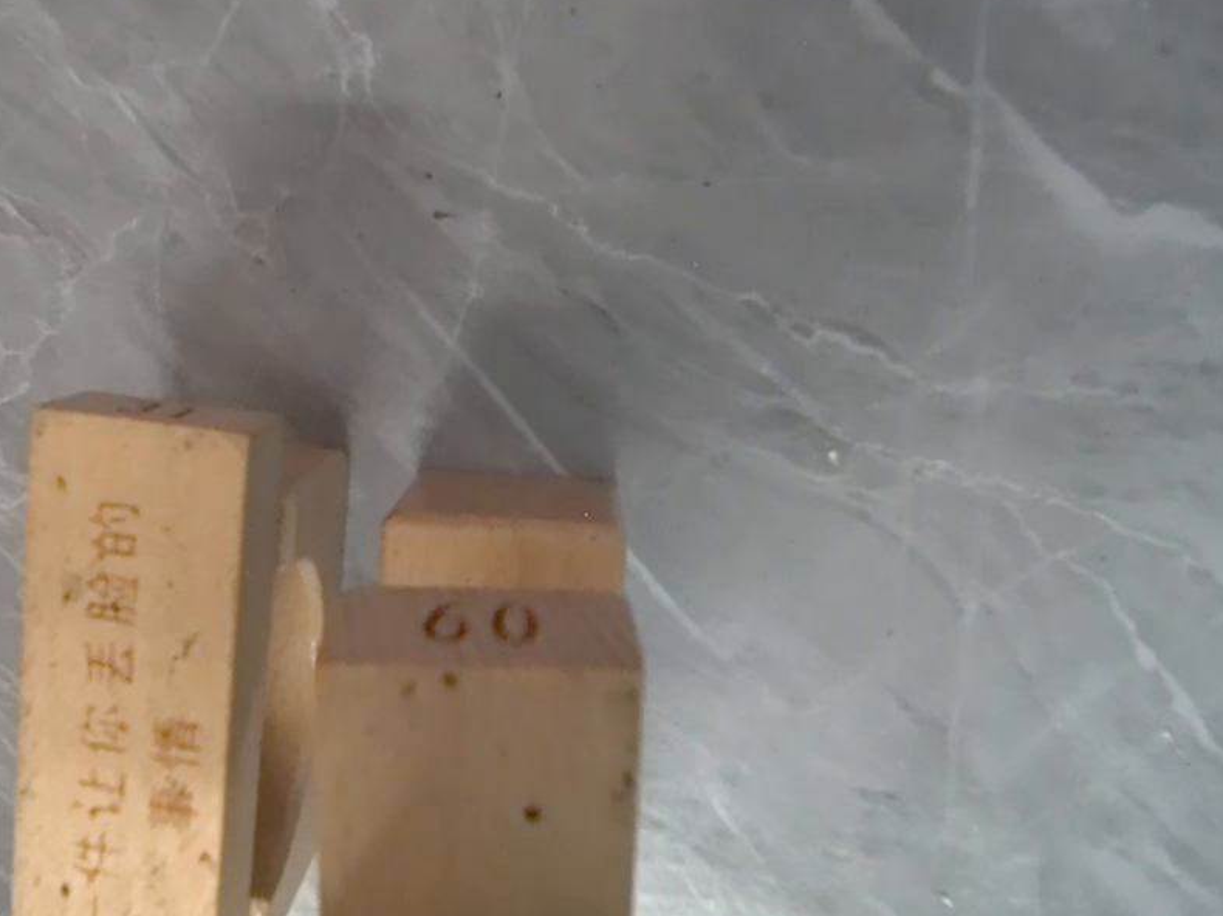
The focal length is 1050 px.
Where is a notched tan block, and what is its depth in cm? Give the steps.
Position in the image: (472, 528)
Edge pixels: (385, 528), (623, 535)
Apparent size = sqrt((623 - 385)^2 + (535 - 528)^2) = 238 px
Real size ≈ 2.9 cm
Distance from the camera = focal length * real size / apparent size = 1050 * 2.9 / 238 = 12.8 cm
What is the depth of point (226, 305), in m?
0.154
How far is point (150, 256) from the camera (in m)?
0.154
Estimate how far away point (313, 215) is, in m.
0.151
